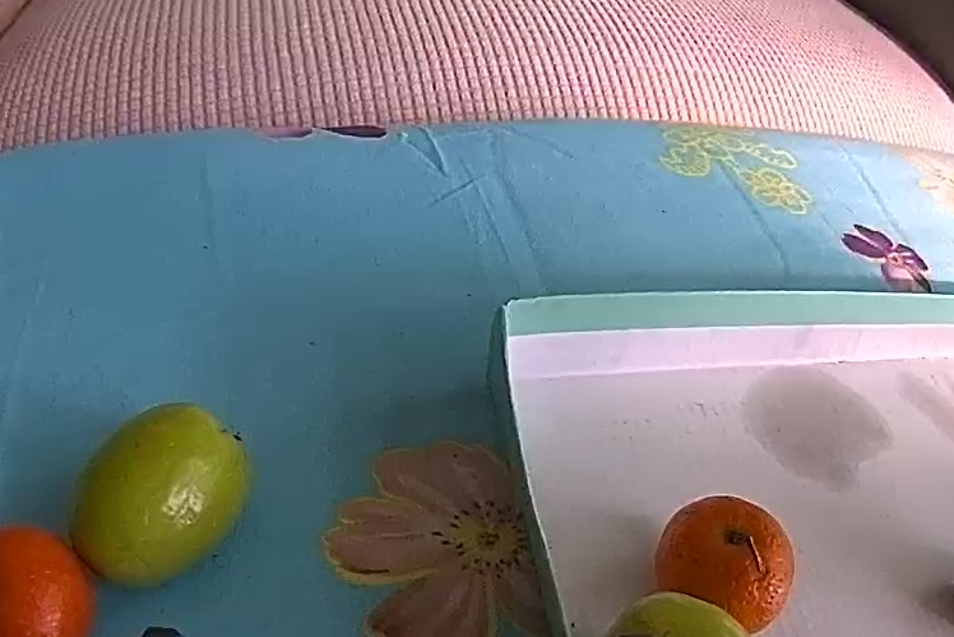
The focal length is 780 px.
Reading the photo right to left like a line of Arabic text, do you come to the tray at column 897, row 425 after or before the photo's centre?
before
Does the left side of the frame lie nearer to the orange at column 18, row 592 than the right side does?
yes
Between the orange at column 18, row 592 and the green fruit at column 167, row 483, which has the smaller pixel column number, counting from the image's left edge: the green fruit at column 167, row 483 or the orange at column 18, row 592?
the orange
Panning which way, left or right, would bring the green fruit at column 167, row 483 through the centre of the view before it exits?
left
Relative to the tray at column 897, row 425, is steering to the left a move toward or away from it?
away from
